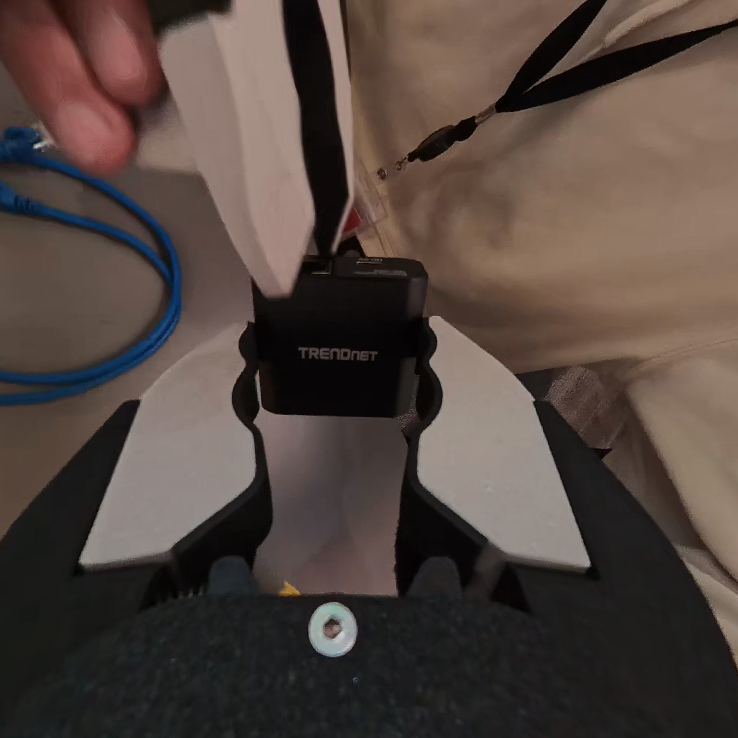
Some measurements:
What is the depth value of point (296, 70) in centimeters? Reply in plain English. Answer: Measured from the camera, point (296, 70) is 11.3cm away.
What is the depth value of the switch located at (339, 339) in centimeters? Reply in plain English. Answer: Measured from the camera, the switch located at (339, 339) is 12.6cm away.
What is the depth value of point (71, 21) in centimeters? Reply in plain English. Answer: Measured from the camera, point (71, 21) is 6.9cm away.
